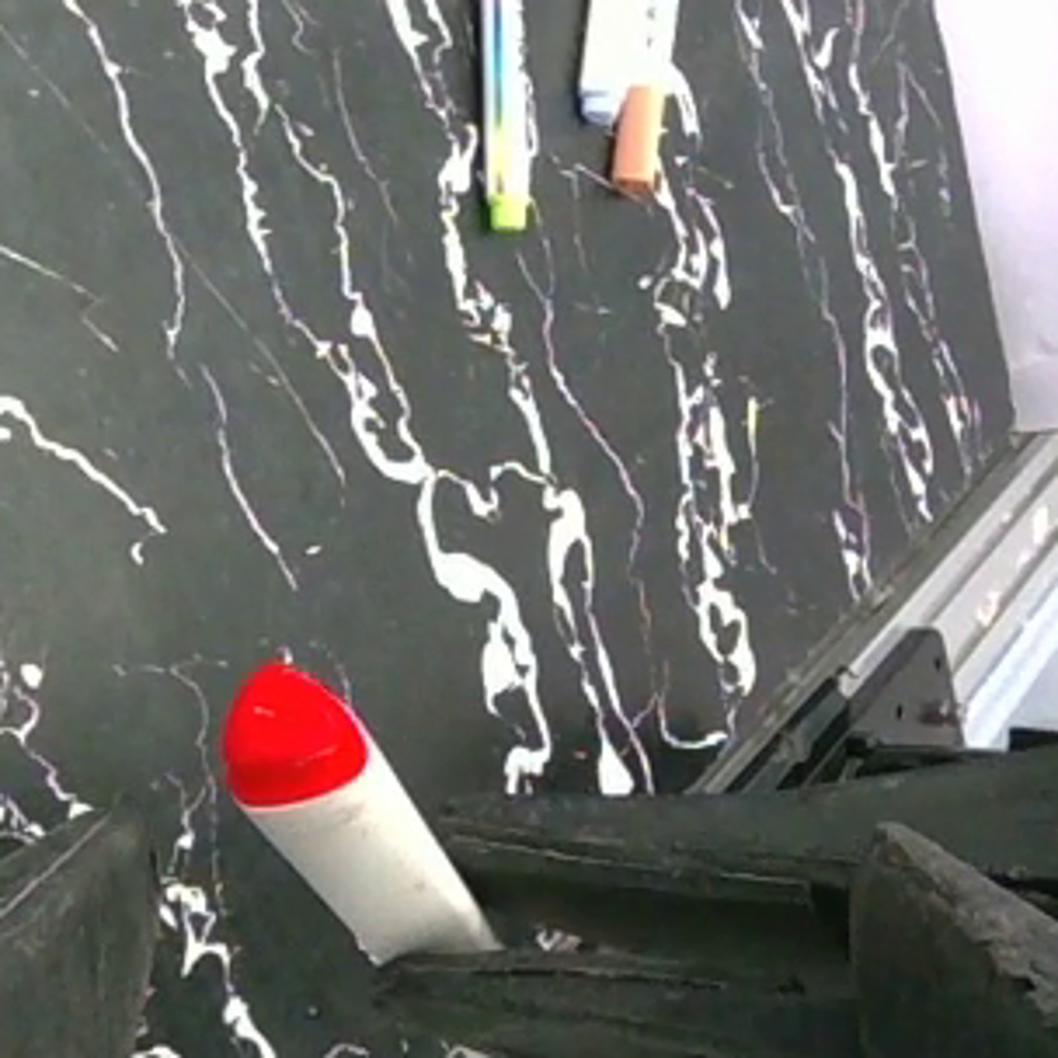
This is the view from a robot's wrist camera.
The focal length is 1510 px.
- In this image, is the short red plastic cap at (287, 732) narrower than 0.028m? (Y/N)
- Y
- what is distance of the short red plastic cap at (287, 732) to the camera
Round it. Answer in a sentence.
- The depth is 0.13m.
